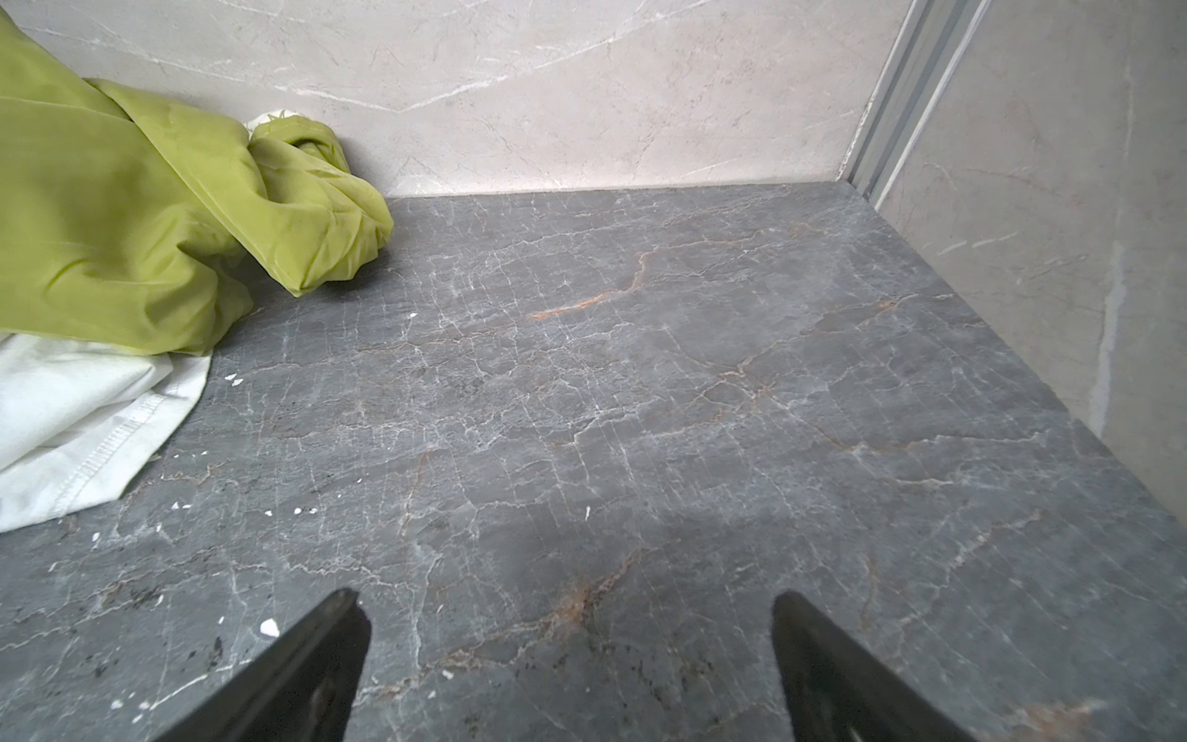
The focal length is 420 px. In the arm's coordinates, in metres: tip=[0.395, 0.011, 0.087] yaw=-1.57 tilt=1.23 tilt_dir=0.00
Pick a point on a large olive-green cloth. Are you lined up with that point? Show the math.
Large olive-green cloth: at (142, 189)
Where the gripper would land if it went straight down: (568, 677)
Offset right in the picture ≈ -0.236 m
Offset up in the picture ≈ 0.204 m
Picture right, in the arm's axes = (cos(yaw), sin(yaw)) = (cos(-1.57), sin(-1.57)) = (0.001, -1.000)
Picture up, in the arm's axes = (-sin(yaw), cos(yaw)) = (1.000, 0.001)
Move = offset right · picture right + offset up · picture up = -0.236 · (0.001, -1.000) + 0.204 · (1.000, 0.001) = (0.204, 0.236) m
Goal = tip + move = (0.395, 0.011) + (0.204, 0.236) = (0.599, 0.247) m
Length of the move = √(0.204² + 0.236²) = 0.312 m
Lined up (within 0.02 m)? 0.312 ≥ 0.02, so no
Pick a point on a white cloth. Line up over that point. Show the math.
White cloth: at (93, 403)
Where the gripper would land if it went straight down: (568, 677)
Offset right in the picture ≈ -0.239 m
Offset up in the picture ≈ 0.107 m
Picture right, in the arm's axes = (cos(yaw), sin(yaw)) = (cos(-1.57), sin(-1.57)) = (0.001, -1.000)
Picture up, in the arm's axes = (-sin(yaw), cos(yaw)) = (1.000, 0.001)
Move = offset right · picture right + offset up · picture up = -0.239 · (0.001, -1.000) + 0.107 · (1.000, 0.001) = (0.107, 0.239) m
Goal = tip + move = (0.395, 0.011) + (0.107, 0.239) = (0.502, 0.250) m
Length of the move = √(0.107² + 0.239²) = 0.262 m
Lined up already (within 0.02 m)? 0.262 ≥ 0.02, so no
